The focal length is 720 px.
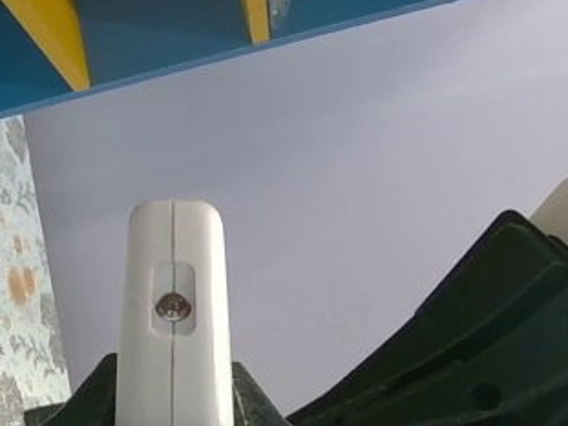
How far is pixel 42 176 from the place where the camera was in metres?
0.853

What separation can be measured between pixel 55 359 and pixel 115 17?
0.371m

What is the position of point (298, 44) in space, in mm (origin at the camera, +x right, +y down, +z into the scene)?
(15, -198, 887)

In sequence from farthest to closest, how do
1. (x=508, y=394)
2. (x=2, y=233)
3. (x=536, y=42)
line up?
(x=536, y=42)
(x=2, y=233)
(x=508, y=394)

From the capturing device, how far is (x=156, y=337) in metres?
0.101

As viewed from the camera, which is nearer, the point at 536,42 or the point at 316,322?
the point at 316,322

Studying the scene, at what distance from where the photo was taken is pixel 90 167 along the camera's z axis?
33.70 inches

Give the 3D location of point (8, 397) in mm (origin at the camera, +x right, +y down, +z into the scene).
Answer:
(-234, 156, 575)

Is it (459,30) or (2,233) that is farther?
(459,30)

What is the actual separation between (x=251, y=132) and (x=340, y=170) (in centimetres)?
11.4

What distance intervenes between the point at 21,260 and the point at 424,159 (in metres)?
0.462

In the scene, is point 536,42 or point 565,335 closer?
point 565,335

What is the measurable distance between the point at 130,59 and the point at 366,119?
1.290 ft

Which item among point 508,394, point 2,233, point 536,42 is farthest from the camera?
point 536,42

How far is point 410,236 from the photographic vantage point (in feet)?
2.737

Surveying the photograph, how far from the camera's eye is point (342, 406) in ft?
0.699

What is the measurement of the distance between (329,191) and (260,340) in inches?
7.47

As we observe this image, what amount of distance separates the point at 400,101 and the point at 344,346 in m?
0.289

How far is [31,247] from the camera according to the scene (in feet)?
2.413

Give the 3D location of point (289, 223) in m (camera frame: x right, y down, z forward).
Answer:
(0.005, 0.014, 0.839)

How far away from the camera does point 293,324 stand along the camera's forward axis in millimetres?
814

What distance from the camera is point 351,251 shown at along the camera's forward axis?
83.2 cm

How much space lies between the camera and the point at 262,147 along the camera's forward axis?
860mm
